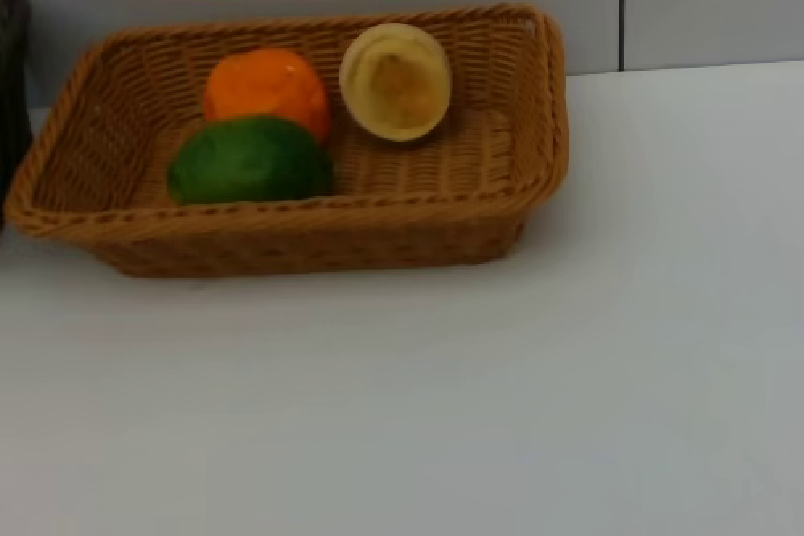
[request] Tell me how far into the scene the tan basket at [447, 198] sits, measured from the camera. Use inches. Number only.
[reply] 18.9
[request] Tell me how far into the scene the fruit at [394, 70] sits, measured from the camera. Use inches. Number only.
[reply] 21.9
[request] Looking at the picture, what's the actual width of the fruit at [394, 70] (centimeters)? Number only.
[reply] 6.4
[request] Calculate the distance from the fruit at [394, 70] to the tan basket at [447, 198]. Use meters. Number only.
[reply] 0.121
